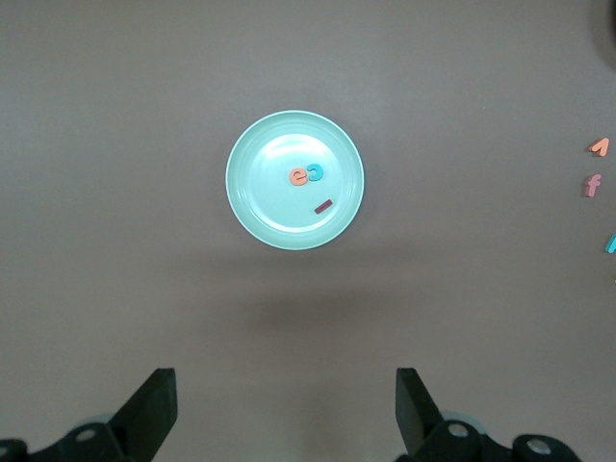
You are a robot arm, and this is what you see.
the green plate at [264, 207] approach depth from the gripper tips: 15.8 in
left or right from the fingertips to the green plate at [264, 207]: Left
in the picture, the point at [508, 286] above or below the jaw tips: Above
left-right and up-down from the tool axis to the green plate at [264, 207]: 2.4 in left / 2.7 in up
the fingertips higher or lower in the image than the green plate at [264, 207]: Lower
